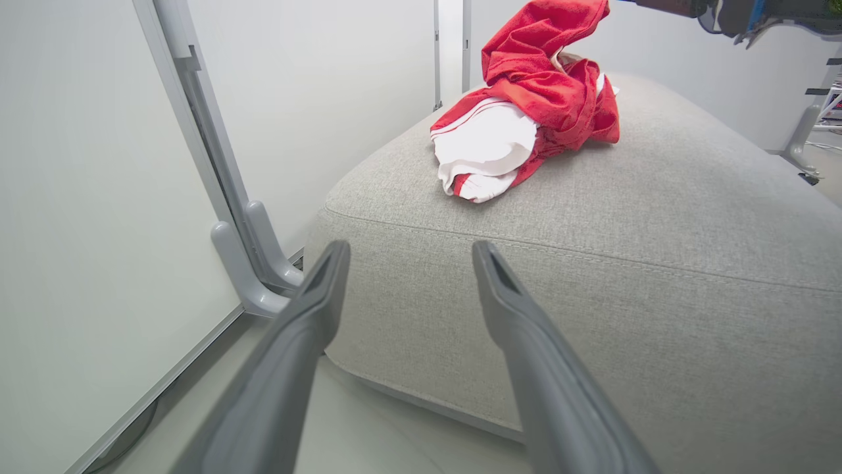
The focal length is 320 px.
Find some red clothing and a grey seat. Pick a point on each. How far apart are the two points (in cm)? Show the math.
Red clothing: pixel (554, 94), depth: about 30.2 cm
Grey seat: pixel (665, 236), depth: about 24.4 cm
Offset in the image plane: about 14.7 cm
Depth offset = 30.2 - 24.4 = 5.8 cm
Straight-line distance = sqrt(offset in the image plane^2 + depth offset^2) = sqrt(14.7^2 + 5.8^2) = 15.8 cm
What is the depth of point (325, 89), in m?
0.746
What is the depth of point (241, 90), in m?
0.540
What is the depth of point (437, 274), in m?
0.293
